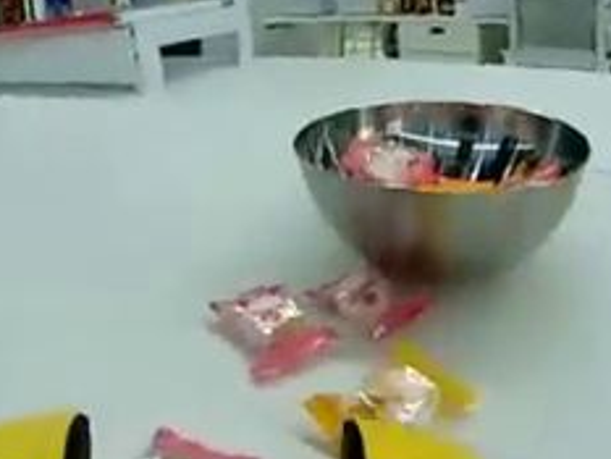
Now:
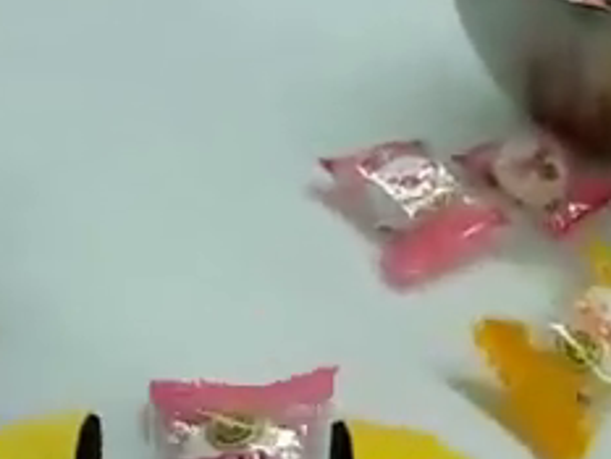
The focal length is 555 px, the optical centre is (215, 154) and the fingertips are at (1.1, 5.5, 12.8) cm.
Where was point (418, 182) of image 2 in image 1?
[275, 314]
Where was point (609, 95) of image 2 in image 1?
[415, 244]
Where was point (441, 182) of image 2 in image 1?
[291, 314]
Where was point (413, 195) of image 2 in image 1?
[271, 323]
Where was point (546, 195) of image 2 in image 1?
[370, 315]
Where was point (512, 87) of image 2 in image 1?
[350, 238]
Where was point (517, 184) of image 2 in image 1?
[349, 309]
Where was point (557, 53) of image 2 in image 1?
[375, 219]
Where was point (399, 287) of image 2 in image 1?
[259, 382]
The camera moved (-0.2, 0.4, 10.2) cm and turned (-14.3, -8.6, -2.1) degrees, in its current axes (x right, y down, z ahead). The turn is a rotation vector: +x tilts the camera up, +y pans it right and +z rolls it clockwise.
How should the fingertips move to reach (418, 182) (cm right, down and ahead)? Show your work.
Match in image 1: (275, 314)
Lens distortion: too large to triangulate
Estimated depth ≈ 19.7 cm
Right of the camera ≈ 7.5 cm
Down from the camera ≈ 1.0 cm
From the fingertips = (right, down, depth) − fingertips = (7.5, 1.0, 19.7) − (1.1, 5.5, 12.8) = (6.4, -4.5, 6.9) cm
Is that point where the fingertips would close? no
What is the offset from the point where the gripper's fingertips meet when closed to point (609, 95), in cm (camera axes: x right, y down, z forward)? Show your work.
Match in image 1: (415, 244)
Lens distortion: too large to triangulate
Estimated depth ≈ 16.9 cm
Right of the camera ≈ 14.8 cm
Down from the camera ≈ -2.2 cm
From the fingertips = (right, down, depth) − fingertips = (14.8, -2.2, 16.9) − (1.1, 5.5, 12.8) = (13.7, -7.7, 4.1) cm
Is that point where the fingertips would close? no
